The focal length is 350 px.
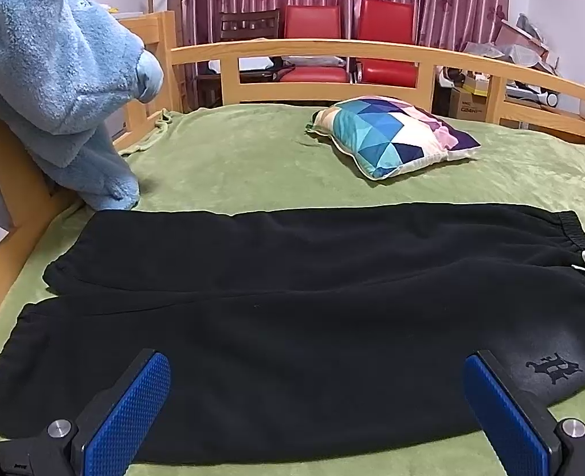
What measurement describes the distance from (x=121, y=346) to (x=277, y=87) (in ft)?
3.18

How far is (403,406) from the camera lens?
30.3cm

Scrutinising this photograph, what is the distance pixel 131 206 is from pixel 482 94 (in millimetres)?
1803

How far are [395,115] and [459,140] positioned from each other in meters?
0.17

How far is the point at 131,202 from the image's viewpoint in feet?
2.11

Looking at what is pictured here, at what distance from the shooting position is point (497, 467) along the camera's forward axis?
23.8cm

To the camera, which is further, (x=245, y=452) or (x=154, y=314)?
(x=154, y=314)

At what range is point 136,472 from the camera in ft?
0.82

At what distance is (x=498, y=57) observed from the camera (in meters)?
1.63

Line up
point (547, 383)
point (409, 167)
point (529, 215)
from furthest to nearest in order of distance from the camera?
point (409, 167) > point (529, 215) > point (547, 383)

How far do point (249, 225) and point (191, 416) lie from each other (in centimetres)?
32.9

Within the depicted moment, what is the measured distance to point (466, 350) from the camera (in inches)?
13.82

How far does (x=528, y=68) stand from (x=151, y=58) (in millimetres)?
1173

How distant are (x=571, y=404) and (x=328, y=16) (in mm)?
2296

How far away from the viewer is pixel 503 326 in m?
0.37

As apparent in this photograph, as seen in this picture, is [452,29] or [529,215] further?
[452,29]

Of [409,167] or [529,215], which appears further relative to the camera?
[409,167]

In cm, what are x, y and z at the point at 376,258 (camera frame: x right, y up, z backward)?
(11.9, -2.9, -49.1)

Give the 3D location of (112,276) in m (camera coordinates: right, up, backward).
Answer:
(-0.266, -0.054, -0.469)

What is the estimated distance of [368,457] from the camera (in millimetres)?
268

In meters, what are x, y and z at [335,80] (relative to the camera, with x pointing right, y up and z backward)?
(0.212, 0.823, -1.701)

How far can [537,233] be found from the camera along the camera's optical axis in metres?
0.52

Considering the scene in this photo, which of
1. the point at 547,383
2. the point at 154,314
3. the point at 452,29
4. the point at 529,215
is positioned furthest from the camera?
the point at 452,29
